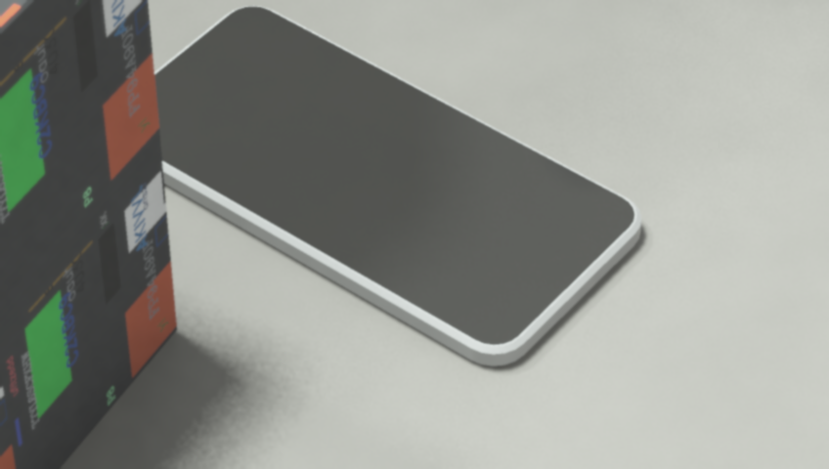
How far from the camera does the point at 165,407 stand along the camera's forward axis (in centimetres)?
79.1

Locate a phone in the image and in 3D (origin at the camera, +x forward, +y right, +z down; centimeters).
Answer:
(384, 186), at (84.0, -0.9, -1.4)

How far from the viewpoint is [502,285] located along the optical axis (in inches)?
31.98

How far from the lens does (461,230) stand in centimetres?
82.8

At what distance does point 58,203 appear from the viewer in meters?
0.72

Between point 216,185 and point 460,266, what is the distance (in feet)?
0.26

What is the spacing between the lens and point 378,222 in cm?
83.0

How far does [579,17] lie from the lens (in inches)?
35.62

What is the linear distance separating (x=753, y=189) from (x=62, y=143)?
23.6 centimetres

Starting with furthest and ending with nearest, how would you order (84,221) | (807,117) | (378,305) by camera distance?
(807,117) > (378,305) > (84,221)

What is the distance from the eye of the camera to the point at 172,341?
2.652 ft

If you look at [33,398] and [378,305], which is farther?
[378,305]

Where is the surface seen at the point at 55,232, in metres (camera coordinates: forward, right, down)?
(0.723, -0.091, -0.001)

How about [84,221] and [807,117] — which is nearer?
[84,221]

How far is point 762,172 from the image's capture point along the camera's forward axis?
0.86 m

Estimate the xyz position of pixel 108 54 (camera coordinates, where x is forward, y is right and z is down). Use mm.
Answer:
(713, -76, -45)

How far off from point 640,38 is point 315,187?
125 millimetres

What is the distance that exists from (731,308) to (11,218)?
22.4 centimetres
